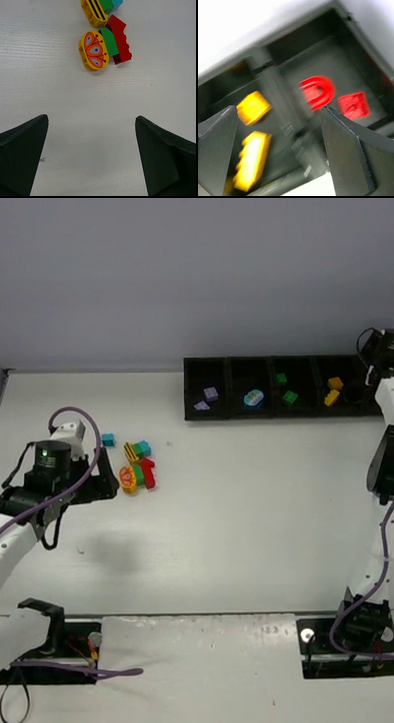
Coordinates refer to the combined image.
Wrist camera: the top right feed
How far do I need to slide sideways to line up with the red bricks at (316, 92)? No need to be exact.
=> 54 mm right
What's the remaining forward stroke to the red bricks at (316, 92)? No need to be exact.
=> 96 mm
